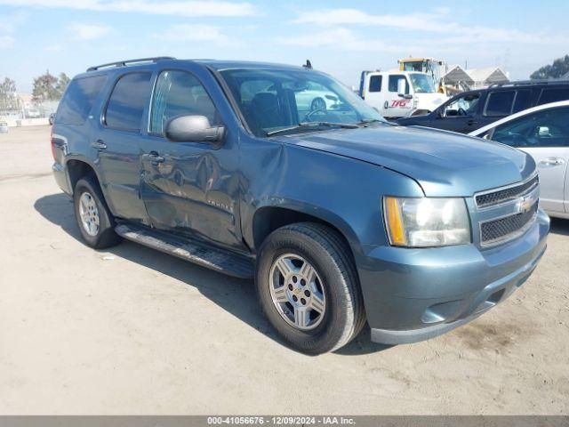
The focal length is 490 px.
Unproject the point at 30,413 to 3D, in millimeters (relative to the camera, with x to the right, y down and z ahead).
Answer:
(-1378, 1084, 2637)

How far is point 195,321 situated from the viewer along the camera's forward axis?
11.8 ft

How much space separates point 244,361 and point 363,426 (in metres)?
0.89

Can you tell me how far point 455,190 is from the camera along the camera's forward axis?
2576 mm

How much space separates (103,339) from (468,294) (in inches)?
95.1

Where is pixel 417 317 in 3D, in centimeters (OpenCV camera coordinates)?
(72, 56, 262)

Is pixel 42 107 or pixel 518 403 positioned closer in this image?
pixel 518 403

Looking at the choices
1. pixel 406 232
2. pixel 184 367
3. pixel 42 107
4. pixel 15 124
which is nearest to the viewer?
pixel 406 232

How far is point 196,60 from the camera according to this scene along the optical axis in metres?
3.91

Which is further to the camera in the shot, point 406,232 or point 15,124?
point 15,124

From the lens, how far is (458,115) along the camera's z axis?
902 centimetres

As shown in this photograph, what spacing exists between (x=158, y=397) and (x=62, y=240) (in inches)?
144

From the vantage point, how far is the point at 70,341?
3357 millimetres

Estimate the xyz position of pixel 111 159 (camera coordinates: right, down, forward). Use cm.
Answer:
(-163, -51, 458)

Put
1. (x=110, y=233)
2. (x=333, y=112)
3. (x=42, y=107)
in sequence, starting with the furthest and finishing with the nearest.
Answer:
(x=42, y=107)
(x=110, y=233)
(x=333, y=112)

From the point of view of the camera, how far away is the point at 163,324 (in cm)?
357

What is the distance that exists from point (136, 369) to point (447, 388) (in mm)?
1856

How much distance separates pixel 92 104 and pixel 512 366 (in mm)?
4468

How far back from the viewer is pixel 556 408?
254cm

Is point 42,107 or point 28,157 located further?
point 42,107

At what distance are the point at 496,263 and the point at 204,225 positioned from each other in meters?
2.09

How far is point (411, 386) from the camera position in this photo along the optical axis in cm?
278

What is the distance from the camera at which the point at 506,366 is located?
2932 millimetres
